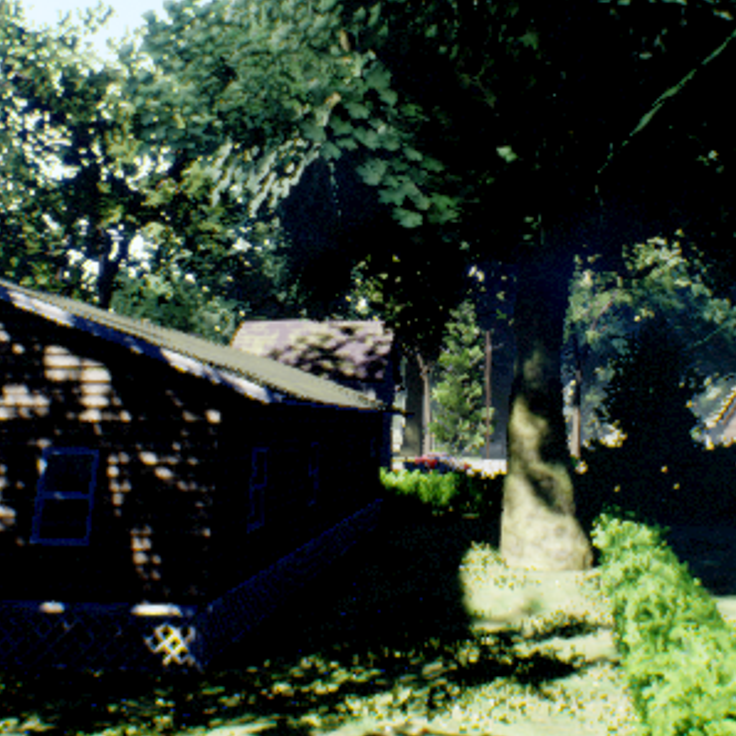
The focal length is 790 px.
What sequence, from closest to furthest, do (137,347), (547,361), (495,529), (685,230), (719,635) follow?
(719,635), (137,347), (685,230), (547,361), (495,529)

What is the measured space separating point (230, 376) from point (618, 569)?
24.5 ft

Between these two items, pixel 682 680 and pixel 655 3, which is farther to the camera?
pixel 655 3

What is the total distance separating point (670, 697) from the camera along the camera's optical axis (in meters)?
6.27

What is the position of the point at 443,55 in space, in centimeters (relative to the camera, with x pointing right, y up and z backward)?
(154, 642, -1518)

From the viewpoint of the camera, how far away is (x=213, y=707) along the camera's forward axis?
12.8 meters

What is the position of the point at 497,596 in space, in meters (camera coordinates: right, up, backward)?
(3.09, -5.05, -19.24)

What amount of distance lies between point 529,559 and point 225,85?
1448 centimetres

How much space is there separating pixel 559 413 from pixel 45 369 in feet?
43.5

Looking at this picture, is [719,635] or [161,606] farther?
[161,606]

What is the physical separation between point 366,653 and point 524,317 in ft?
34.6

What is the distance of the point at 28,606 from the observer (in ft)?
48.0

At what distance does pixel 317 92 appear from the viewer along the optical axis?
60.3 feet

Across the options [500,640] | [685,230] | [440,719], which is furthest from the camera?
[685,230]

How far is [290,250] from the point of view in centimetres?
2663

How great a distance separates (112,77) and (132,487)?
26349 millimetres

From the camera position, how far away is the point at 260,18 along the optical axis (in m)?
18.9

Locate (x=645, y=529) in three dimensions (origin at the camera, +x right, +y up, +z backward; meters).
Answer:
(6.48, -3.57, -18.65)

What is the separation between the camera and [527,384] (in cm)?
2231

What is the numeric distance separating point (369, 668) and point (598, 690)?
3848 millimetres

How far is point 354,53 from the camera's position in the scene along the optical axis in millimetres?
19860

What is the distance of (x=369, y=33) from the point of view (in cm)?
1722

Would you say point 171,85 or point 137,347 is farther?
point 171,85
